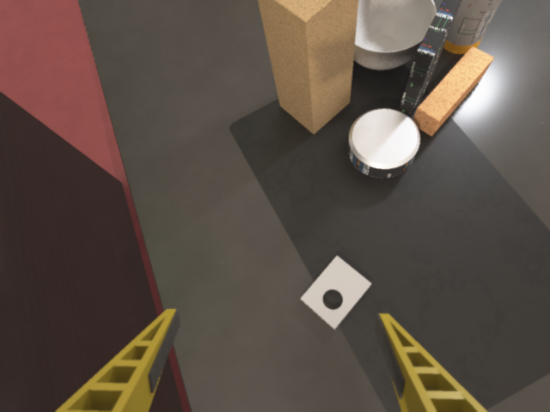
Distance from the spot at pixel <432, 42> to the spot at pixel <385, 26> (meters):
0.19
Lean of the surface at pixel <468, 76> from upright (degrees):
89
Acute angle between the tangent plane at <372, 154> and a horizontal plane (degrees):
0
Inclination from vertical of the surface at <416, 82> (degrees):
0
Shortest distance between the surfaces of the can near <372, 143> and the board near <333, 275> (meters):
0.11
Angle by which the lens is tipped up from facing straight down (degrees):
22
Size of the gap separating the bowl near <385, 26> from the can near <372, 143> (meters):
0.06
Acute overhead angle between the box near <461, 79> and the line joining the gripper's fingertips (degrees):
49
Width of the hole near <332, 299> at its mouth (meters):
0.02
